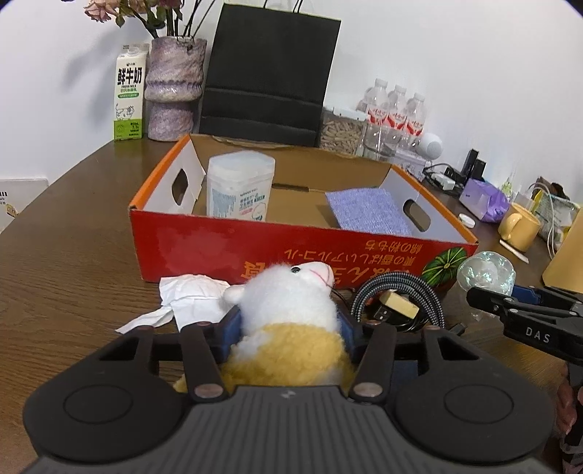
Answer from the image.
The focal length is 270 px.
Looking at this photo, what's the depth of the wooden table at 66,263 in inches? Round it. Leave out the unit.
8

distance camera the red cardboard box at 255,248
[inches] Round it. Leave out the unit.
8

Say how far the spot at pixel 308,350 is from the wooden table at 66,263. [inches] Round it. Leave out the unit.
10

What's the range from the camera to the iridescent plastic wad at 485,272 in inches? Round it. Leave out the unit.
8

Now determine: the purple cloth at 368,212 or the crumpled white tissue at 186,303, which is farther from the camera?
purple cloth

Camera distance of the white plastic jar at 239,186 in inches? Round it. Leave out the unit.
9

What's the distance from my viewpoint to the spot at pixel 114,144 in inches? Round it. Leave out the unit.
19

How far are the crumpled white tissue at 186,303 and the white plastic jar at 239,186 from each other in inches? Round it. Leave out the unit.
5

